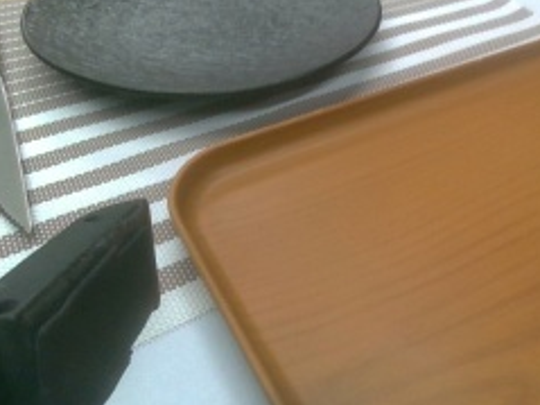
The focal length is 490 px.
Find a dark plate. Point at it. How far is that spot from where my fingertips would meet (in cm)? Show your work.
Where the fingertips would meet: at (369, 220), depth ~ 11.4 cm
Dark plate: at (193, 19), depth ~ 30.2 cm
Forward = object depth - fingertip depth = 30.2 - 11.4 = 18.8 cm
Right of the fingertips ~ -9.3 cm
Down from the fingertips ~ -11.2 cm
Distance = sqrt(forward**2 + right**2 + down**2) = sqrt(18.8**2 + (-9.3)**2 + (-11.2)**2) = 23.8 cm
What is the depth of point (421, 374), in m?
0.16
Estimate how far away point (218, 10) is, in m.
0.31
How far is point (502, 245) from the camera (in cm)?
19.5
